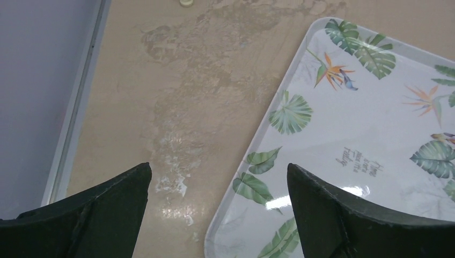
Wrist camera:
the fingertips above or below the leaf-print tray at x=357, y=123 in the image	Below.
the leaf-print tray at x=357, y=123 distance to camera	34.2 centimetres.
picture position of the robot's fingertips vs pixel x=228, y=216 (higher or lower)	Higher.
